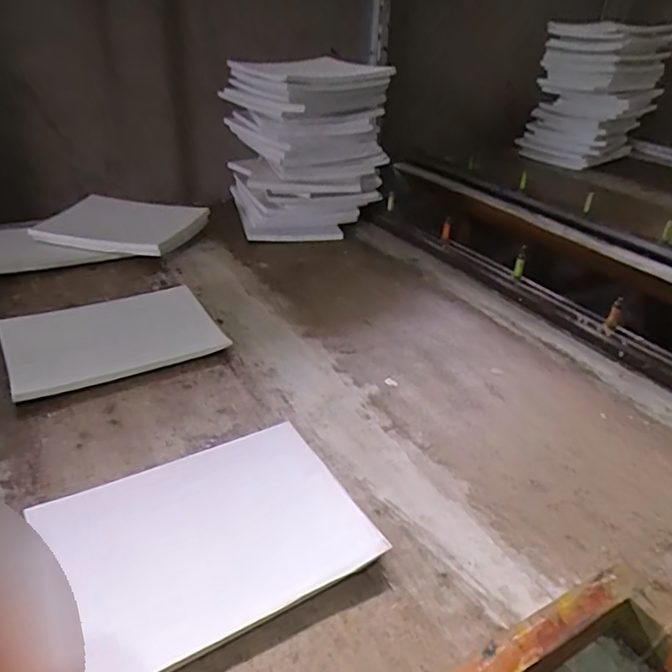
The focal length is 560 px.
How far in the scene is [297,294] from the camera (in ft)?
3.14

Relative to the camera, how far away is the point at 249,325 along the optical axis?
85.5 centimetres

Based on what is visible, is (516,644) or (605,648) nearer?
(516,644)

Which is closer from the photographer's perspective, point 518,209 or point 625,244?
point 625,244

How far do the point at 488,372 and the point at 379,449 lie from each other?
0.23 m

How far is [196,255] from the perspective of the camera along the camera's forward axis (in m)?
1.04

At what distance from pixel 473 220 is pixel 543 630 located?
132.3cm

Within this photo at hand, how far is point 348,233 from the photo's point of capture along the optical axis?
47.69 inches

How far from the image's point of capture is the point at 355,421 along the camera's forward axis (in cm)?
67.0

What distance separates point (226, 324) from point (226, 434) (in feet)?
0.84

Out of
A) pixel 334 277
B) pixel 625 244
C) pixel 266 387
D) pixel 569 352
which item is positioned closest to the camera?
pixel 266 387

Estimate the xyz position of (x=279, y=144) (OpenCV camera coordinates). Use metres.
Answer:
(-0.108, -0.365, 1.063)

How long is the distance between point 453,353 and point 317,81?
21.86 inches

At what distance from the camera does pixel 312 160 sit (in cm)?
108.1

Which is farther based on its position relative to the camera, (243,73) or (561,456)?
(243,73)

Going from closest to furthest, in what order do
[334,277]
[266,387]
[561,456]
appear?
1. [561,456]
2. [266,387]
3. [334,277]

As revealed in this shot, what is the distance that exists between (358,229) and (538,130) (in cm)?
94.7

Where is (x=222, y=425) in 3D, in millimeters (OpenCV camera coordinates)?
(-133, 105, 652)

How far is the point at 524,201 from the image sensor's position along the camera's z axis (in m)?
1.39

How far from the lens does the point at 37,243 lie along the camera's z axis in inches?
40.35

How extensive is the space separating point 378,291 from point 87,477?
0.59 metres

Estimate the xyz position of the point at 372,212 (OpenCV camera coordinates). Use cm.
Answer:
(8.0, -26.9, 122.3)

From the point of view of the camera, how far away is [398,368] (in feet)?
2.52
